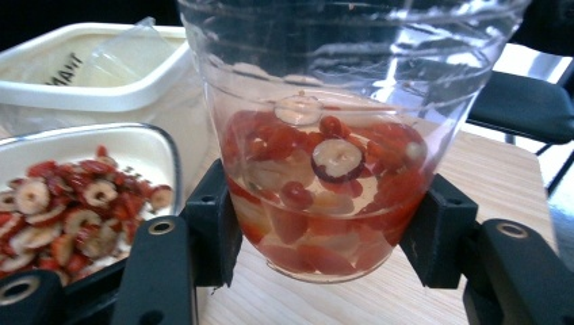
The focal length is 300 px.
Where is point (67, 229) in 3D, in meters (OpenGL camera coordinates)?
(-0.114, -0.035, -0.152)

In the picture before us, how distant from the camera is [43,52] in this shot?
30.1 cm

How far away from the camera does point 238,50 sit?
0.052 meters

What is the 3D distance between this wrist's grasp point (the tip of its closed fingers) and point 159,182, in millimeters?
136

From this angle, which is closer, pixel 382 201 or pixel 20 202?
pixel 382 201

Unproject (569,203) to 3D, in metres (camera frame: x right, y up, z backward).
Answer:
(1.149, -0.169, -1.190)

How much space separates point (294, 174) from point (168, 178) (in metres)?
0.157

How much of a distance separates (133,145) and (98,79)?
217 mm

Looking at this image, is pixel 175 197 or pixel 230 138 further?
pixel 175 197

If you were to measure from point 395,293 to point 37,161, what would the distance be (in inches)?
11.78

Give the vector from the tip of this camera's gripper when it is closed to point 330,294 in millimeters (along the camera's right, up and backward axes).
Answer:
(30, -109, -143)

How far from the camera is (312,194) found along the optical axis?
0.212ft

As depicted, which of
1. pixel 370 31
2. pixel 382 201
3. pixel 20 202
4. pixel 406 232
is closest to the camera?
pixel 370 31

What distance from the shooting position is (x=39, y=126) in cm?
22.6

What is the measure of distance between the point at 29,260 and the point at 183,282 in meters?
0.145

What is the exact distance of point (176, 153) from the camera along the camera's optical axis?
0.195m

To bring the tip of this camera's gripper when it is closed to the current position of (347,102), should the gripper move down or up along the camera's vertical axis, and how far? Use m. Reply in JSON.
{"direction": "up", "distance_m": 0.017}

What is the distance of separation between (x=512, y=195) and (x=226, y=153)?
407 mm

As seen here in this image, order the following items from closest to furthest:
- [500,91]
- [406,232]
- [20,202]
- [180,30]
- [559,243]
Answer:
[406,232], [20,202], [180,30], [500,91], [559,243]

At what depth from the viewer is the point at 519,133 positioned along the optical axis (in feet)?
2.735

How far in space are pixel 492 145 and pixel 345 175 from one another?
18.64 inches

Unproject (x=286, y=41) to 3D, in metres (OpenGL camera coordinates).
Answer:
(0.000, 0.020, -0.048)

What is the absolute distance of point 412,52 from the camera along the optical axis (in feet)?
0.158

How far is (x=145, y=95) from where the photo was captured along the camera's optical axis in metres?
0.230

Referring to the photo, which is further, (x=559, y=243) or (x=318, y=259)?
(x=559, y=243)

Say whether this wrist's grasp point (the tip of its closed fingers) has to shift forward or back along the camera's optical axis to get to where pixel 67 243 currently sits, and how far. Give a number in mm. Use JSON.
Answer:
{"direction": "forward", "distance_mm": 34}

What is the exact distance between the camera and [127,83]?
0.381 metres
